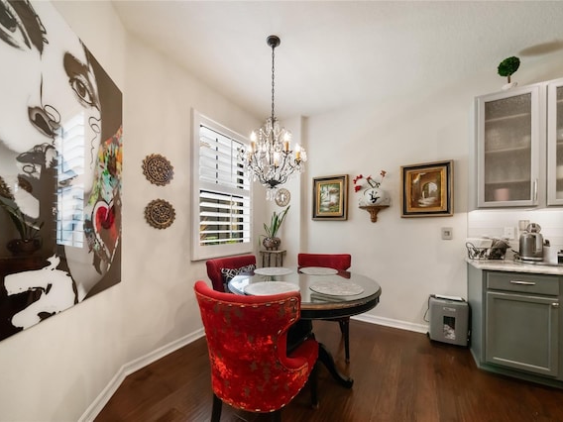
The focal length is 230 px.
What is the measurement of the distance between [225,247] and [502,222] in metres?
2.96

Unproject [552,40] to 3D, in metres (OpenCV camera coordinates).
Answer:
(2.30, -1.45, 1.91)

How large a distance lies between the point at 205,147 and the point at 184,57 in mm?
847

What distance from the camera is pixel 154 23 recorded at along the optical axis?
1857mm

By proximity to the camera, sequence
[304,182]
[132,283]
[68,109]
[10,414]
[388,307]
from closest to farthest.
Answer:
[10,414], [68,109], [132,283], [388,307], [304,182]

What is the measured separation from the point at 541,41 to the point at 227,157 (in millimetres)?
3155

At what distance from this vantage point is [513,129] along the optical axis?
2049 millimetres

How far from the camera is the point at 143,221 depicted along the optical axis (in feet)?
6.66

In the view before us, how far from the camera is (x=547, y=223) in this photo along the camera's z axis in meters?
2.10

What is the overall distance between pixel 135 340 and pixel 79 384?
1.97 feet

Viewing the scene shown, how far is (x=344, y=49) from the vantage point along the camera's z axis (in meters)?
2.09

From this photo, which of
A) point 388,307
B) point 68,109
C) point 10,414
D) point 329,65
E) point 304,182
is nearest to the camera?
point 10,414

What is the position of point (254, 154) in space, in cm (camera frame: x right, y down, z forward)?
(-24, -50, 204)

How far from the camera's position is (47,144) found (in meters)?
1.09

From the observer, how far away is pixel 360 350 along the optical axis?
2.25 m

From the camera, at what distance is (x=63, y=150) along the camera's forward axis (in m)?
1.20

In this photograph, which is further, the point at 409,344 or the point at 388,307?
the point at 388,307

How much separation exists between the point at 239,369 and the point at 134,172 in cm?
171

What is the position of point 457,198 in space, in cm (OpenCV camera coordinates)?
(193, -14, 249)

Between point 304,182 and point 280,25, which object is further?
point 304,182

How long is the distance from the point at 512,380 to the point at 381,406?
1.19m

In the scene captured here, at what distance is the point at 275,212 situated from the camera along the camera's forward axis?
351 centimetres
